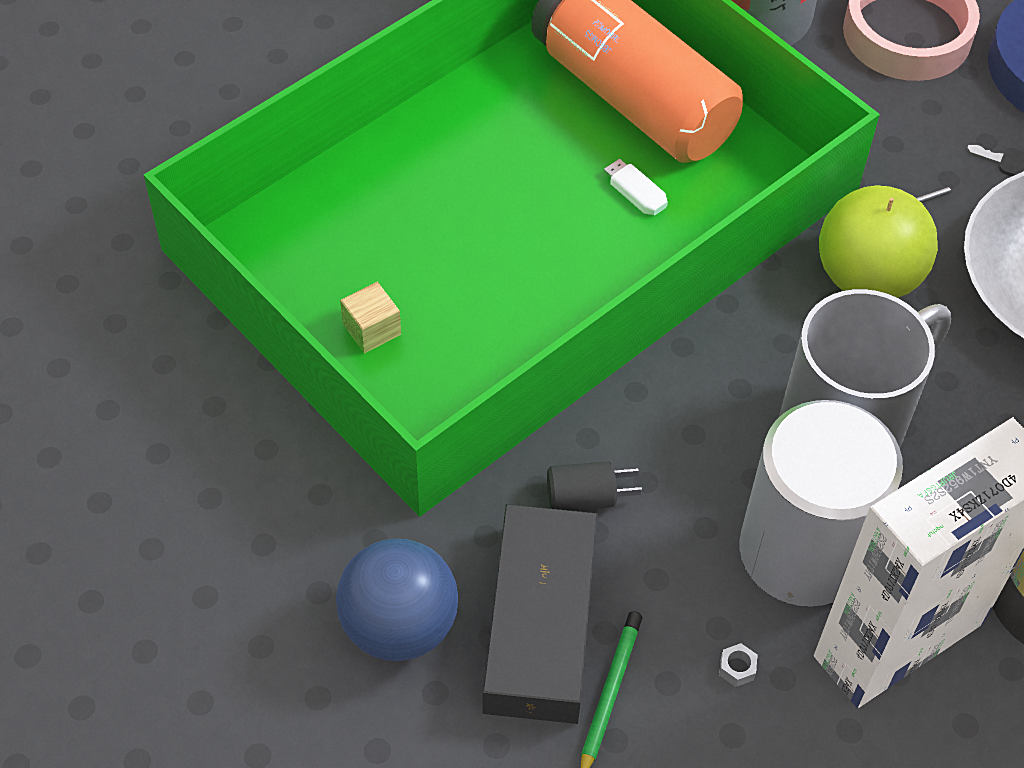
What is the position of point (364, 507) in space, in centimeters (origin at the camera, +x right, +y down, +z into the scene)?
(-8.7, 7.3, 103.8)

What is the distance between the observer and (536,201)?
1.164 m

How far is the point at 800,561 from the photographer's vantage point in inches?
37.84

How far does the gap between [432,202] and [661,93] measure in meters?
0.165

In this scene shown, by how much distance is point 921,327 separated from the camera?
100.7 centimetres

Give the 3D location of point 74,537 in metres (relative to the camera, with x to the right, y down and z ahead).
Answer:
(-0.254, 0.089, 1.024)

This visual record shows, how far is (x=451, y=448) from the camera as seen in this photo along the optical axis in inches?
39.47

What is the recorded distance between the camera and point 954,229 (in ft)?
3.808

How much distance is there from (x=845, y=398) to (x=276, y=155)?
0.409m

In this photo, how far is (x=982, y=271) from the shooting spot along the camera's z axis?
1.121 meters

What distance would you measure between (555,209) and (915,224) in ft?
0.764

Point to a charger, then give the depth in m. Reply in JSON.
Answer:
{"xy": [587, 485], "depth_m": 1.022}

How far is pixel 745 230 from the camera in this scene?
1089mm

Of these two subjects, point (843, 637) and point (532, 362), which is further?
point (532, 362)

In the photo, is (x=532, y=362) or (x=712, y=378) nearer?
(x=532, y=362)

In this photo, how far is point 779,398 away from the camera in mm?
1085

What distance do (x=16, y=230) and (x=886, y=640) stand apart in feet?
2.012

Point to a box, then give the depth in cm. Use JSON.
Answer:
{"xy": [927, 566], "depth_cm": 83.8}

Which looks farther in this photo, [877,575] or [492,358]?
[492,358]
